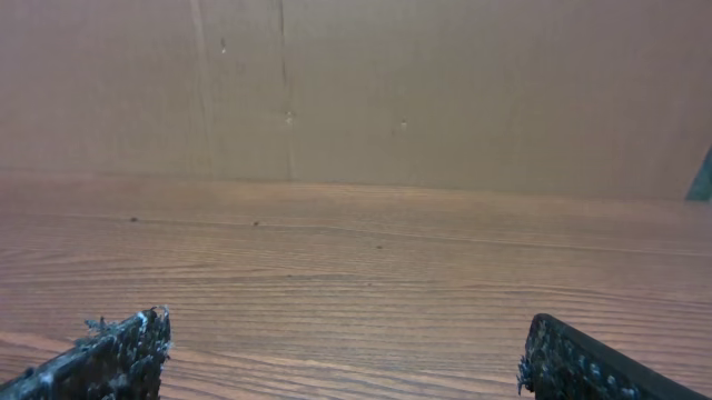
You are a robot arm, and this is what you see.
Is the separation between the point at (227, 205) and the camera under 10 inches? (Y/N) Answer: N
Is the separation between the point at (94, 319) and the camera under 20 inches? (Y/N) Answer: Y
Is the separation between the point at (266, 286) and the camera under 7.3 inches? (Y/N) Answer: N
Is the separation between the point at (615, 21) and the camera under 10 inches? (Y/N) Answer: N
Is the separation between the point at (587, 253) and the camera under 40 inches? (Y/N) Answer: Y
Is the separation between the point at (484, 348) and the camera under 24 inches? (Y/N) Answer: Y
